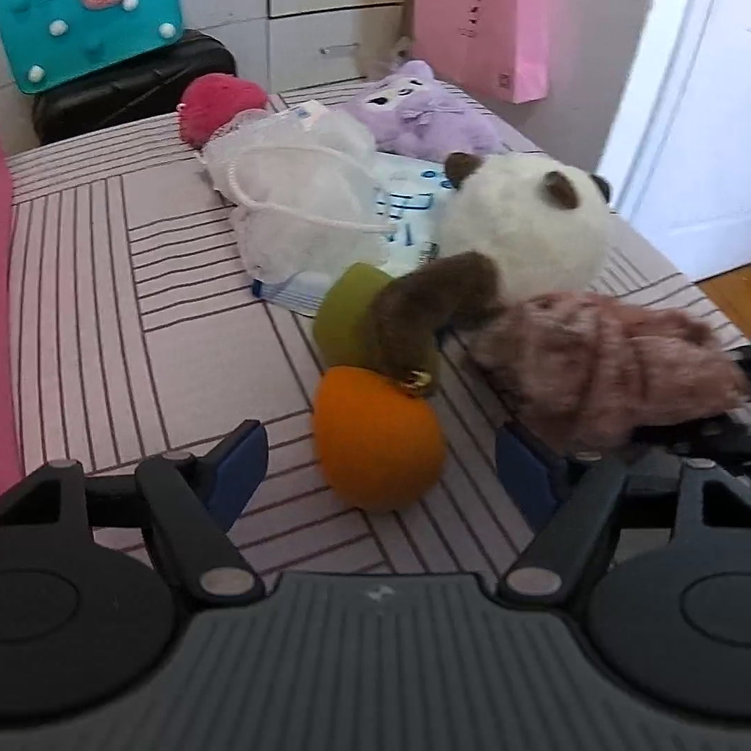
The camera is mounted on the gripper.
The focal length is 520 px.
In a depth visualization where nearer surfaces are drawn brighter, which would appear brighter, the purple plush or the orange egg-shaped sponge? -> The orange egg-shaped sponge.
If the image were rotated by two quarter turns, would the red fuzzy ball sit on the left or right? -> Right.
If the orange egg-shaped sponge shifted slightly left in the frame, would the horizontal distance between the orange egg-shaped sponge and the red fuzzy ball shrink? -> Yes.
